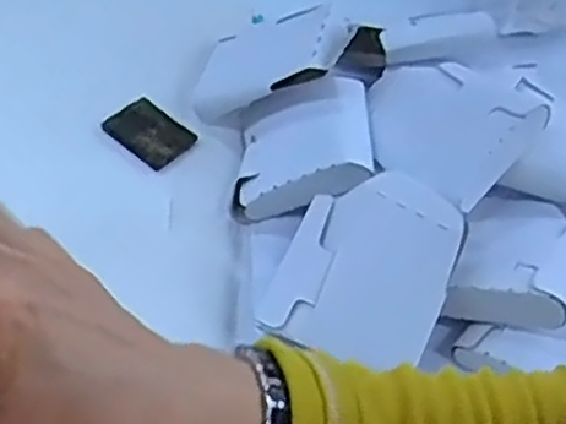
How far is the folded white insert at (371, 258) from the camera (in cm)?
61.6
